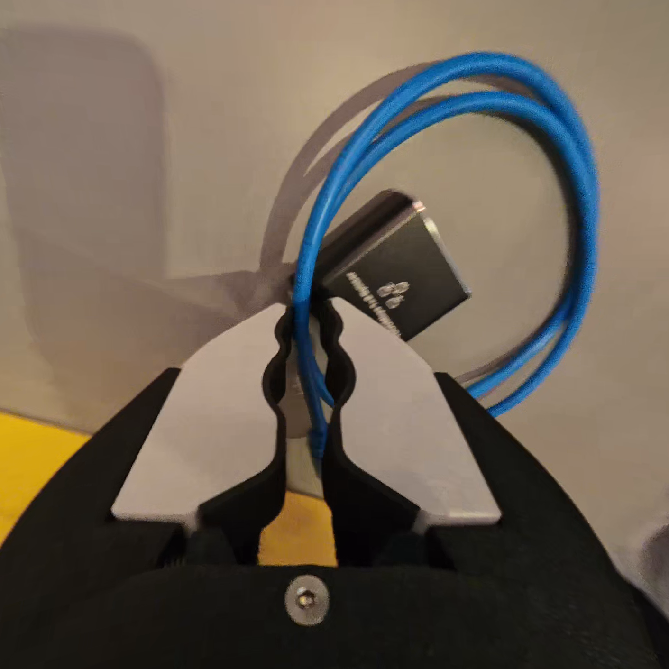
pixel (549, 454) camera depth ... 10.5 in
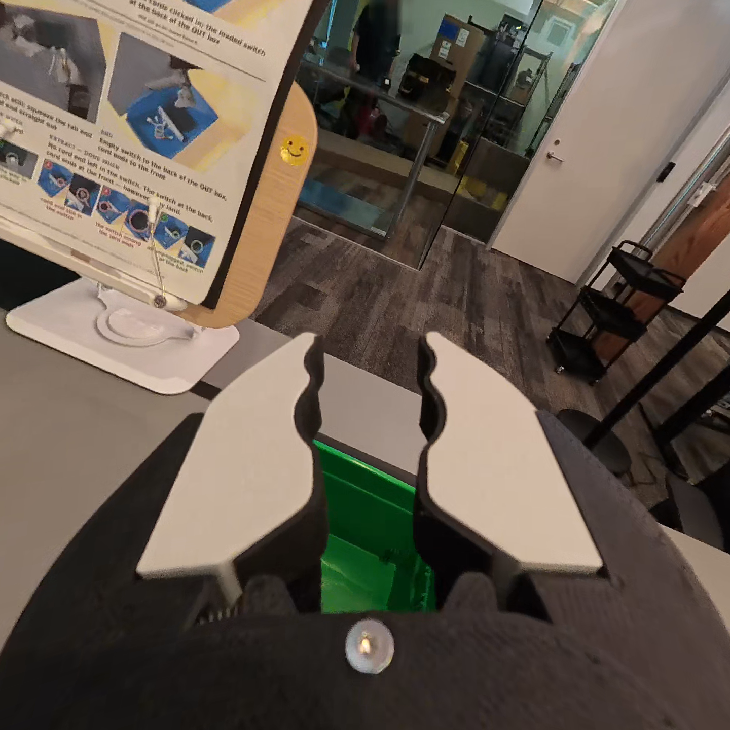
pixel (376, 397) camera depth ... 23.7 in
